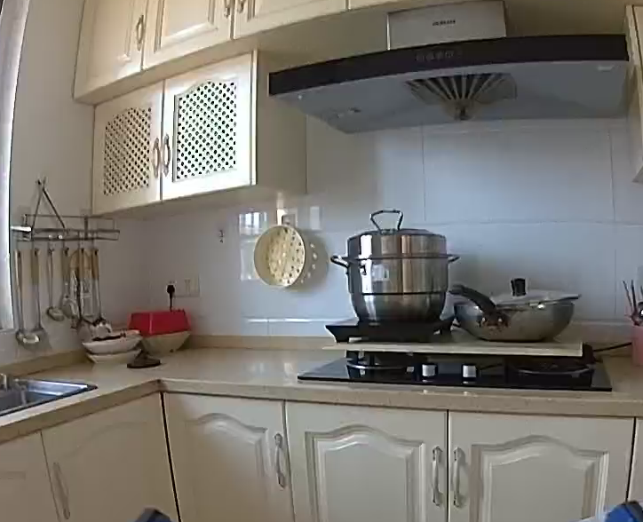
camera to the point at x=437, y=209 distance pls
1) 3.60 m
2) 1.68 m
2
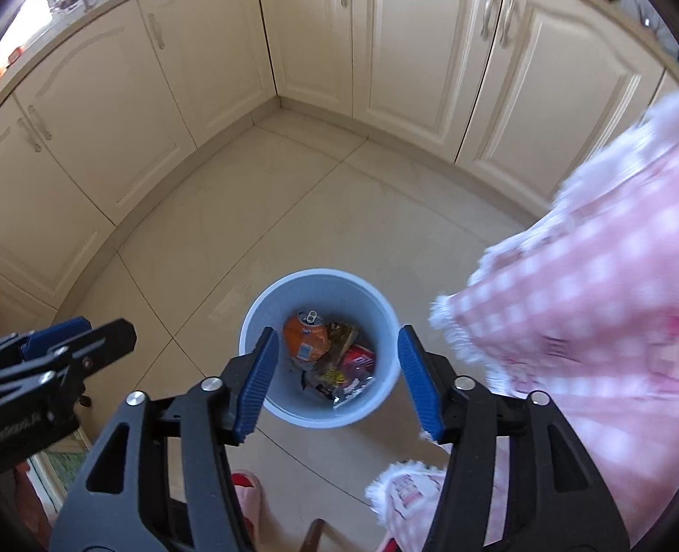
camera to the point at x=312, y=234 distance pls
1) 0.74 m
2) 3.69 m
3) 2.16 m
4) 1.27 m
1
